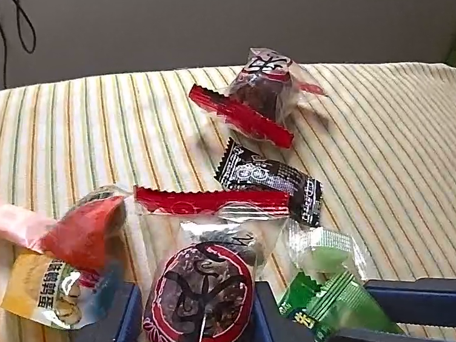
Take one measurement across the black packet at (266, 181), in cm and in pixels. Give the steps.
Real size ≈ 5.1 cm
Edge pixels: (221, 161), (320, 205)
Size in the image = √((320 − 221)² + (205 − 161)²) = 108 px
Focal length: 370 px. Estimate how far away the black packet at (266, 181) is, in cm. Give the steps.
Depth = focal length × real size / size in the image = 370 × 5.1 / 108 = 17.5 cm
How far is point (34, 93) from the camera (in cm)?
19.8
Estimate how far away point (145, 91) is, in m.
0.208
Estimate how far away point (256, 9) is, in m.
0.524
